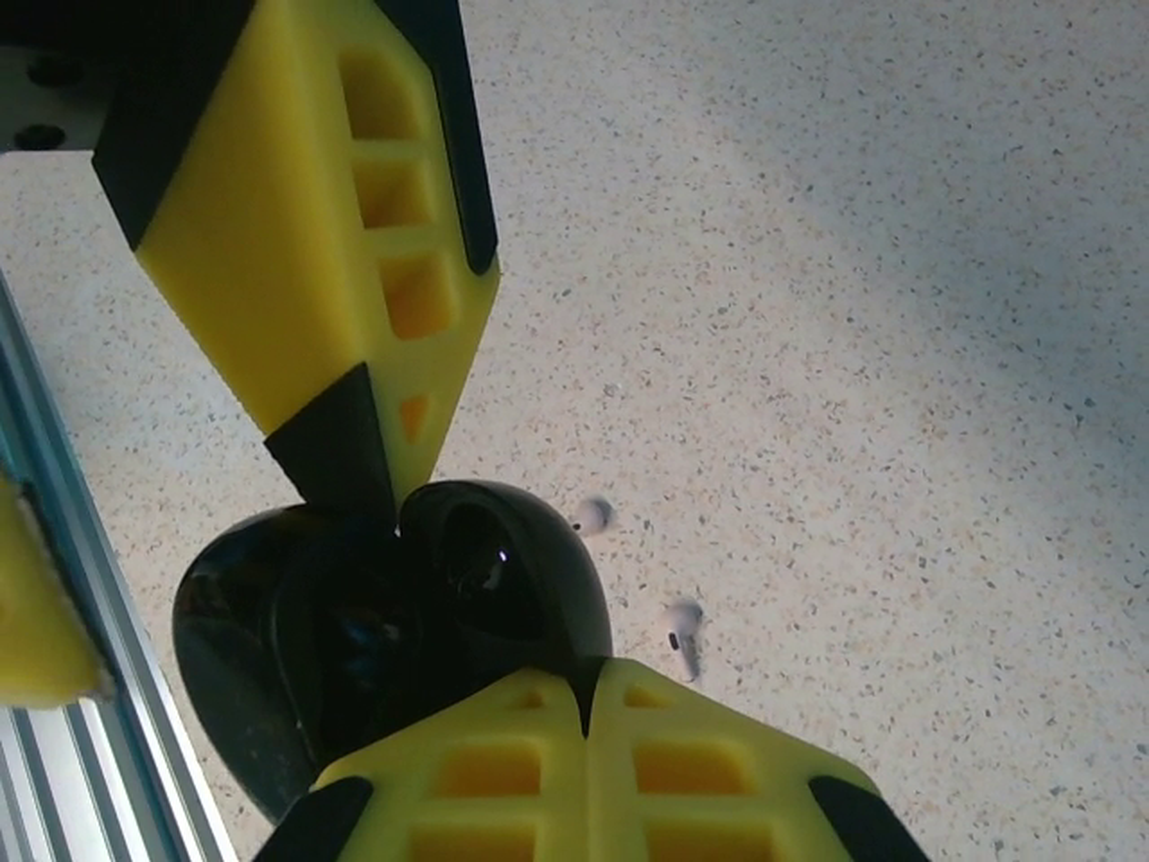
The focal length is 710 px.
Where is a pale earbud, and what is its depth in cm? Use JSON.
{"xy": [679, 620], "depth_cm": 32.2}
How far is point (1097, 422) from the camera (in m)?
0.31
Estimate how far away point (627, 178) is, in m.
0.40
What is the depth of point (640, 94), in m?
0.42
